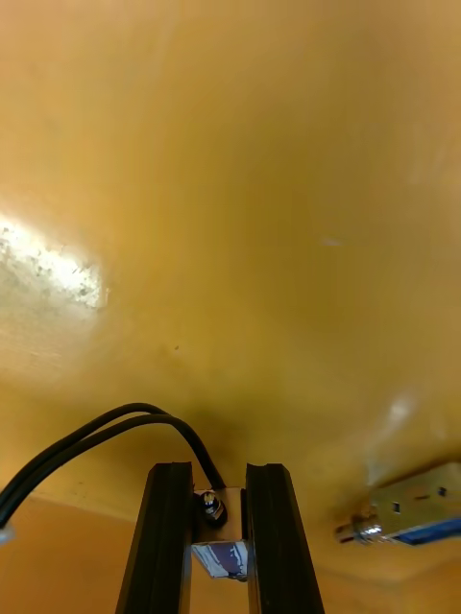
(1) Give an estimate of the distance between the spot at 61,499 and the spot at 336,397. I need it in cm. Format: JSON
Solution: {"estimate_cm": 9.8}
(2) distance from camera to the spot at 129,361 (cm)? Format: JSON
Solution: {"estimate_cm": 9.0}
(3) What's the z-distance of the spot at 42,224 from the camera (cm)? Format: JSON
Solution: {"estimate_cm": 7.1}
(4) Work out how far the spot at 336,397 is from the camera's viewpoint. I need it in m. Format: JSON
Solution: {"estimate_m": 0.097}
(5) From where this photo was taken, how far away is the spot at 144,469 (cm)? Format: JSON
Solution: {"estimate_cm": 11.6}
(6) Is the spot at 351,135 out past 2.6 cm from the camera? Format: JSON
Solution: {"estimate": true}
